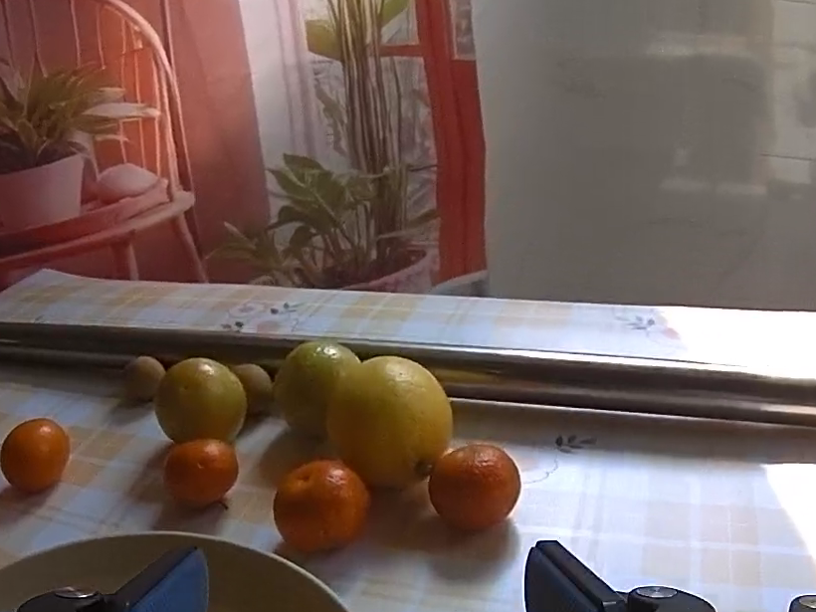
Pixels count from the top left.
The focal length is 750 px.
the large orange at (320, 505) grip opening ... 3.9 centimetres.
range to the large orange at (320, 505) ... 28.8 centimetres.
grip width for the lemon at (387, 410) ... 5.3 centimetres.
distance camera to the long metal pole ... 35.1 centimetres.
